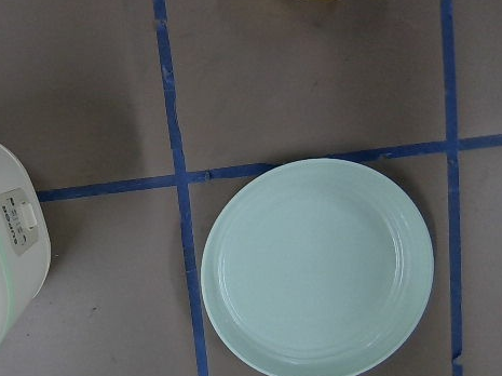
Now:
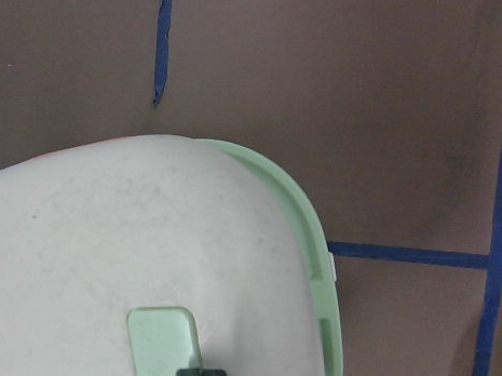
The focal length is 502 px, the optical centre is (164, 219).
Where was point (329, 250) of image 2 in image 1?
[61, 195]
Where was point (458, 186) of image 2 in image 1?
[141, 125]
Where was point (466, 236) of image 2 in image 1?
[156, 163]
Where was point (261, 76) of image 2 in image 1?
out of view
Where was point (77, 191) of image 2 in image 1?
out of view
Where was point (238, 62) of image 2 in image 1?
out of view
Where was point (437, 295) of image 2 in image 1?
[147, 213]
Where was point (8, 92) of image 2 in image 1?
out of view
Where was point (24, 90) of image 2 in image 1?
out of view
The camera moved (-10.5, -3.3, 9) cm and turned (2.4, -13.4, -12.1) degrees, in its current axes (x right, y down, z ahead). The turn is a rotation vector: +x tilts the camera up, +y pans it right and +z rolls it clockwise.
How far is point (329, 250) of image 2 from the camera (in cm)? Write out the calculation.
Same point in image 1: (61, 195)
Lens distortion: small
Corrected for the turn = (61, 195) rotated by (-2.4, 13.4, 12.1) degrees = (184, 208)
Shift in x = 184 - 329 = -145 px
Pixels from centre = 184 - 164 = 20 px
Depth = (focal length * move right - pixels from centre * move ahead) / shift = (502 * (-10.5) - 20 * 9) / (-145) = (-5271 - 180) / (-145) = -5451 / (-145) = 37.6 cm
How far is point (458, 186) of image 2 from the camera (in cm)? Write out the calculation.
Same point in image 1: (141, 125)
Lens distortion: small
Corrected for the turn = (141, 125) rotated by (-2.4, 13.4, 12.1) degrees = (277, 155)
Shift in x = 277 - 458 = -181 px
Pixels from centre = 277 - 164 = 113 px
Depth = (focal length * move right - pixels from centre * move ahead) / shift = (502 * (-10.5) - 113 * 9) / (-181) = (-5271 - 1017) / (-181) = -6288 / (-181) = 34.7 cm
